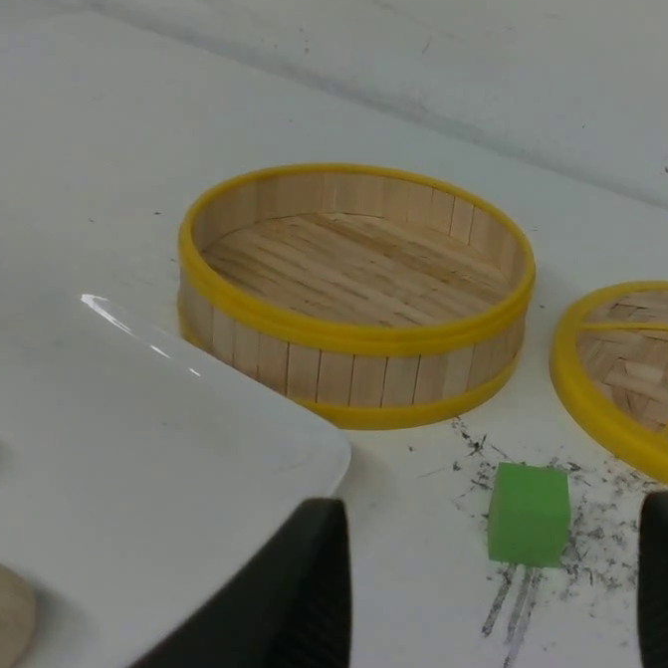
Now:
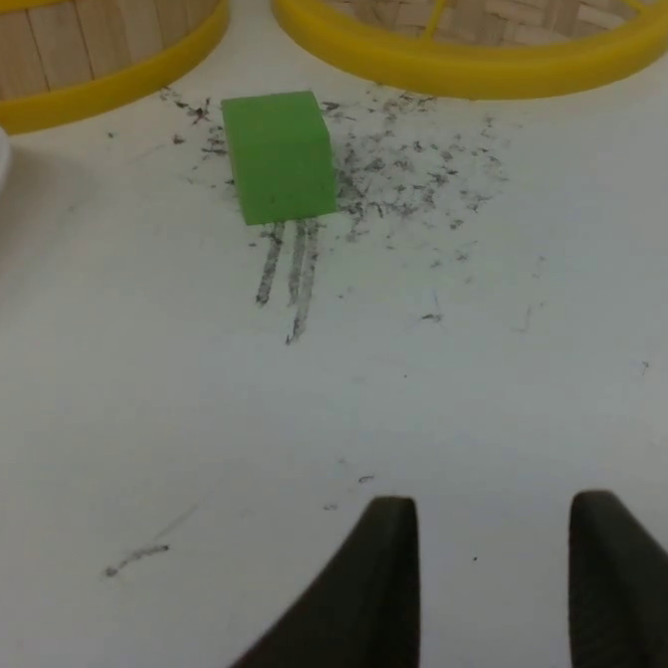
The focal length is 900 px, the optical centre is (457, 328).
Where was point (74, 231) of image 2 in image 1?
[369, 526]
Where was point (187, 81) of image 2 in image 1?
[473, 414]
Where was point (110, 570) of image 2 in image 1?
out of view
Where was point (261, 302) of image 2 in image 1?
[485, 633]
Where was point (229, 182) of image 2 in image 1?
[484, 516]
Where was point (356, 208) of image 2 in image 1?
[573, 569]
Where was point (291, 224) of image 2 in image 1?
[521, 568]
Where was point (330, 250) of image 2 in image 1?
[545, 602]
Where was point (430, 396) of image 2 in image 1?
out of view
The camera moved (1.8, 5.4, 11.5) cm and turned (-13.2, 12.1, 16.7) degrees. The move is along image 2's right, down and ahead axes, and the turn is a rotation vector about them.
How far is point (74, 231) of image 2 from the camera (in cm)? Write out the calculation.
Match in image 1: (369, 526)
Lens distortion: small
With the camera's turn undone = (369, 526) rotated by (13.2, -12.1, -16.7) degrees = (210, 366)
Parallax in x = 210 − 74 = 136 px
Pixels from centre = 210 − 457 = -247 px
Depth = (focal length × move right − pixels from centre × move ahead) / parallax = (900 × 1.8 − (-247) × 11.5) / 136 = (1620 − (-2840.5)) / 136 = 4460.5 / 136 = 32.8 cm
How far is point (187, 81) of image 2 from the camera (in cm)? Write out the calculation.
Match in image 1: (473, 414)
Lens distortion: small
With the camera's turn undone = (473, 414) rotated by (13.2, -12.1, -16.7) degrees = (276, 227)
Parallax in y = 227 − 81 = 146 px
Pixels from centre = 227 − 328 = -101 px
Depth = (focal length × move down − pixels from centre × move ahead) / parallax = (900 × 5.4 − (-101) × 11.5) / 146 = (4860 − (-1161.5)) / 146 = 6021.5 / 146 = 41.2 cm
